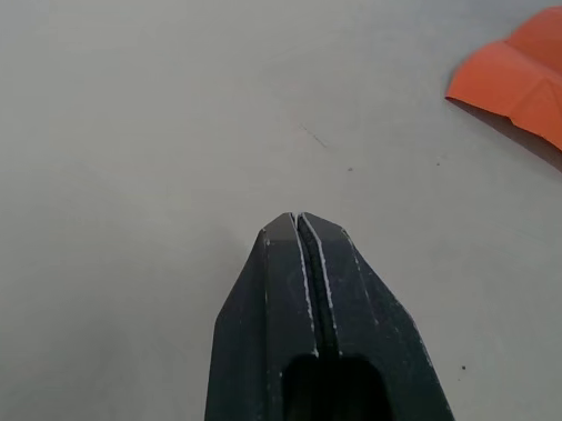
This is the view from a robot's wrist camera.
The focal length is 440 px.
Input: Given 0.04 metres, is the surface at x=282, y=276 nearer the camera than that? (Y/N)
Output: N
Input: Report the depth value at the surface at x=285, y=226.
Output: 0.084 metres
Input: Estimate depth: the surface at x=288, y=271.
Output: 0.069 metres
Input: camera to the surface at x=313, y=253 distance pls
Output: 0.073 metres
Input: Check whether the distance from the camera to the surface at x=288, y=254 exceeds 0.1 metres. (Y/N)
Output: N
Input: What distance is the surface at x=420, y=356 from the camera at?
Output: 0.061 metres
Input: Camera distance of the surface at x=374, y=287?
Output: 0.068 metres
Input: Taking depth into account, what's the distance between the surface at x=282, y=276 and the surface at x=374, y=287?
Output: 0.014 metres
